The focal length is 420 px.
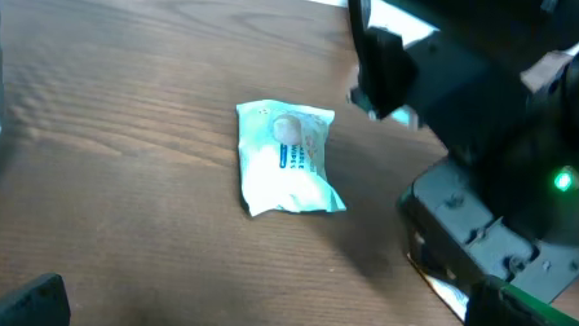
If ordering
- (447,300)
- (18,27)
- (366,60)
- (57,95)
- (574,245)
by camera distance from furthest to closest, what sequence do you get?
1. (18,27)
2. (57,95)
3. (447,300)
4. (366,60)
5. (574,245)

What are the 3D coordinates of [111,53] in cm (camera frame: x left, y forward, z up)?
(16.5, 37.7, 10.2)

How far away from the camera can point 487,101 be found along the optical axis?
0.184 meters

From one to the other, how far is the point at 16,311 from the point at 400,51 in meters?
0.185

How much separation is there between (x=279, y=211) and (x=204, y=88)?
0.146m

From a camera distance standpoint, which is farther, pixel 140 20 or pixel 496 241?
pixel 140 20

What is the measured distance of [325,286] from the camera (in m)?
0.272

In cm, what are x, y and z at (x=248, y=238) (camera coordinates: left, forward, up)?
(2.7, 28.0, -5.0)

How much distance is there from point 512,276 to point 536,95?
0.071 metres

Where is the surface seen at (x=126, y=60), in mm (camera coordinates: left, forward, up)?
(151, 375, 95)

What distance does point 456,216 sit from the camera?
176 millimetres

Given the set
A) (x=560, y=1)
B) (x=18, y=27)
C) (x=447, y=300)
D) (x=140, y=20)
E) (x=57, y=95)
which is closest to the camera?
(x=560, y=1)

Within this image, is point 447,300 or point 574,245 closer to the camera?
point 574,245

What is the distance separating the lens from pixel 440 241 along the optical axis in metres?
0.180

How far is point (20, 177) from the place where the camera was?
26.0 centimetres

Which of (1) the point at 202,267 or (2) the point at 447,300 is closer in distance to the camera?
(1) the point at 202,267

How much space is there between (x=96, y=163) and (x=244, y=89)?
0.522ft

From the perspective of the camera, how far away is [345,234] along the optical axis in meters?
0.307

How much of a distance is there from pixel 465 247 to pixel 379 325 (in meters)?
0.115

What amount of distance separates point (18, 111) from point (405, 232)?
0.994ft

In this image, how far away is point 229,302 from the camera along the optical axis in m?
0.246

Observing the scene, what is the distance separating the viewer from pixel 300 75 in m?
0.440

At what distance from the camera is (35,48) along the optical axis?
0.351 metres
